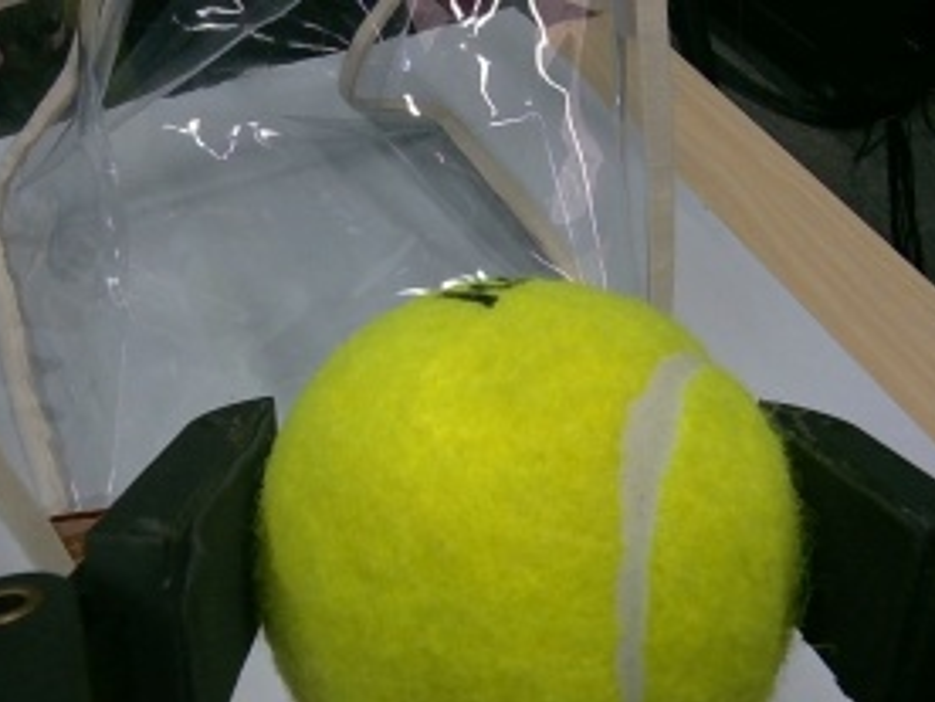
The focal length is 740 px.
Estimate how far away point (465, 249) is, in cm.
36.5
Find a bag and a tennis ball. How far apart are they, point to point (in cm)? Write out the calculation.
Bag: at (140, 188), depth ≈ 37.3 cm
Tennis ball: at (530, 507), depth ≈ 6.8 cm
Difference across the image ≈ 20.5 cm
Depth difference = 37.3 − 6.8 = 30.5 cm
Distance = √(difference across the image² + depth difference²) = √(20.5² + 30.5²) = 36.7 cm
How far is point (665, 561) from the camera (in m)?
0.069
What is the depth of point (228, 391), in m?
0.315
